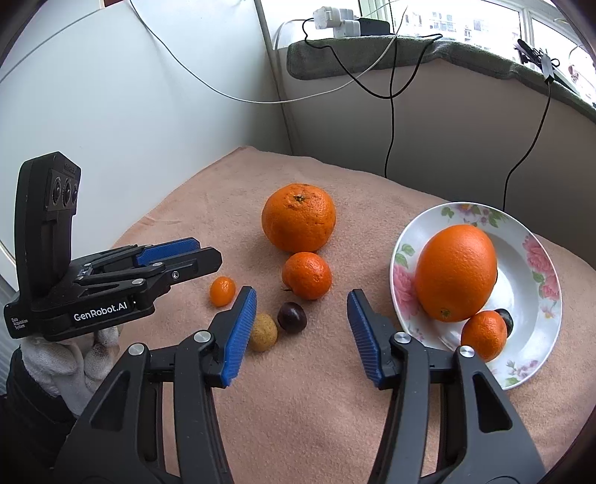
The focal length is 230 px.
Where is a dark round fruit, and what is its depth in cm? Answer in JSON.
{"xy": [290, 316], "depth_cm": 16.5}
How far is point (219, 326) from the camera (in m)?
0.08
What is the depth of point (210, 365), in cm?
6.4
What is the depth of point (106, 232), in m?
0.27
